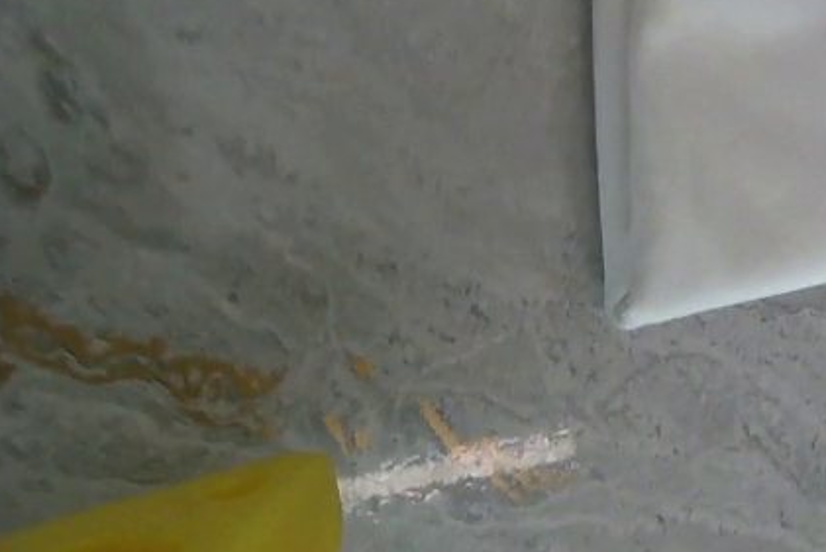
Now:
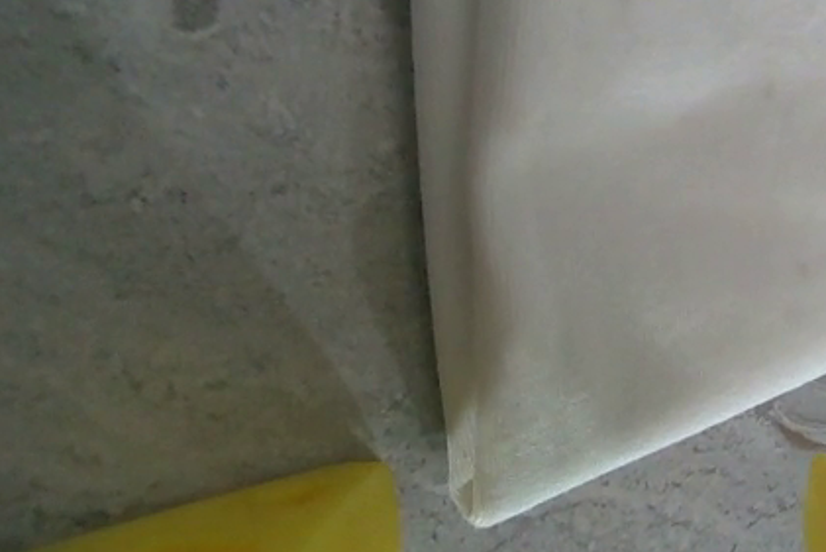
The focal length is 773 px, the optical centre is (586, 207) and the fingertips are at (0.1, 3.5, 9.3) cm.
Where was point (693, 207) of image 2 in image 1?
[777, 109]
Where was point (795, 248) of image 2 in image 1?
out of view
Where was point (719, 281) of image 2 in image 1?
[798, 170]
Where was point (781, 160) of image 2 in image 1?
out of view
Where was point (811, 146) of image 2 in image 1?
out of view
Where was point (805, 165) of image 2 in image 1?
out of view
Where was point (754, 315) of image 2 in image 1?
out of view
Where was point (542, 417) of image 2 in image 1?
[678, 234]
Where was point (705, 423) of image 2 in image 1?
[794, 281]
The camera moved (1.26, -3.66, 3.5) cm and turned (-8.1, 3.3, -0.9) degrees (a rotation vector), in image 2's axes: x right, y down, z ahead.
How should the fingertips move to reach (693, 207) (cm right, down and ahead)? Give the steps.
Same point in image 1: (777, 109)
Lens distortion: small
With the camera's turn undone = (777, 109) rotated by (8.1, -3.3, 0.9) degrees = (737, 0)
Disparity in y = 0 − 207 = -207 px
Pixels from centre = 0 − 207 = -207 px
Depth = (focal length × move down − pixels from centre × move ahead) / disparity = (773 × (-3.66) − (-207) × 3.5) / (-207) = (-2829.18 − (-724.5)) / (-207) = -2104.68 / (-207) = 10.2 cm
Right of the camera = (x − centre x) × depth / focal length = (693 − 586) × 10.2 / 773 = 1.4 cm
Down from the camera = (y − centre y) × depth / focal length = (207 − 207) × 10.2 / 773 = 0.0 cm
Offset = (right, down, depth) − fingertips = (1.4, 0.0, 10.2) − (0.1, 3.5, 9.3) = (1.3, -3.5, 0.9) cm
Would the fingertips close on that exact spot? no
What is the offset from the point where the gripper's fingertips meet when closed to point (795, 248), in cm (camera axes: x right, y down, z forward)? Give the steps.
Same point in image 1: out of view, so can't triangulate
Depth by eye ≈ 11.7 cm
Right of the camera = (x − centre x) × depth / focal length = (795 − 586) × 11.7 / 773 = 3.2 cm
Down from the camera = (y − centre y) × depth / focal length = (248 − 207) × 11.7 / 773 = 0.6 cm
Offset = (right, down, depth) − fingertips = (3.2, 0.6, 11.7) − (0.1, 3.5, 9.3) = (3.1, -2.9, 2.4) cm
Would the fingertips close on that exact spot? no
